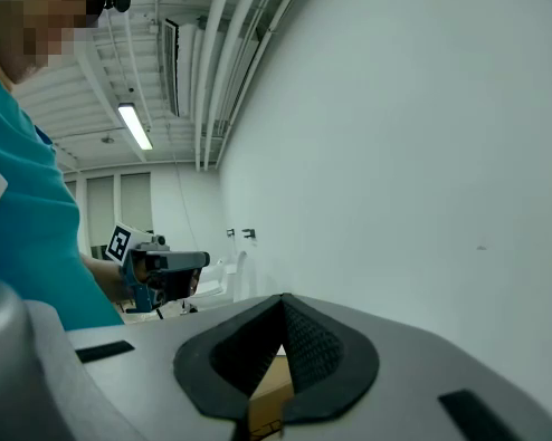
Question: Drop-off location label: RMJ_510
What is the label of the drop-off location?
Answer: The drop-off location is labelled RMJ_510.

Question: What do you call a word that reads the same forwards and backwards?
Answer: A palindrome

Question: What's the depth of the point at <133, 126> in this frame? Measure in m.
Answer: 1.64 metres

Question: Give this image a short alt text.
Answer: Gripper view of a person beside a white wall

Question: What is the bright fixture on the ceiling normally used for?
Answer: Lighting the room

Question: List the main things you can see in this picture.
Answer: Person, handheld device, gripper jaws, white wall, pipes, ceiling light, chair

